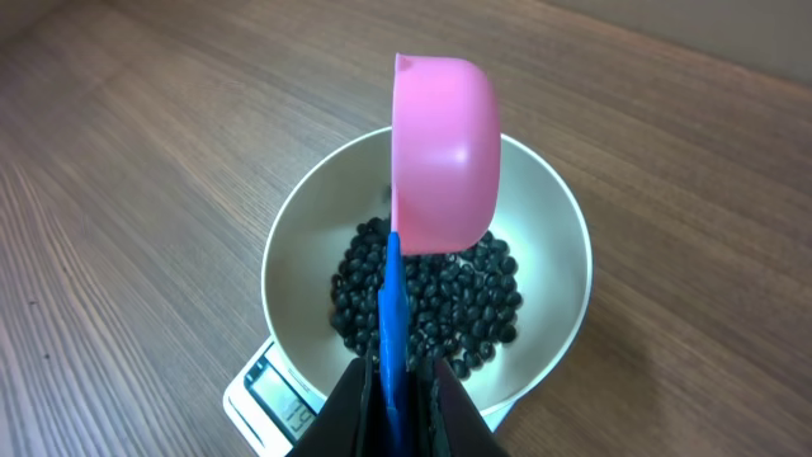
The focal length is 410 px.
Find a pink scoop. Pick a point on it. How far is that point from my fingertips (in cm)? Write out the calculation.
Where the fingertips would meet: pixel (400, 378), depth ≈ 9.5 cm
Pink scoop: pixel (447, 140), depth ≈ 12.4 cm
Forward = object depth − fingertip depth = 12.4 − 9.5 = 2.9 cm
Right of the fingertips ≈ 1.4 cm
Down from the fingertips ≈ -6.1 cm
Distance = √(forward² + right² + down²) = √(2.9² + 1.4² + (-6.1)²) = 6.9 cm
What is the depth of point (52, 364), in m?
0.338
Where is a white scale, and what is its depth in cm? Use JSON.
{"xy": [272, 406], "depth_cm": 27.0}
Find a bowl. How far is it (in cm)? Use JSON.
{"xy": [339, 196], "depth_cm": 26.3}
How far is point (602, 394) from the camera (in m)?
0.253
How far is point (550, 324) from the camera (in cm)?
21.2
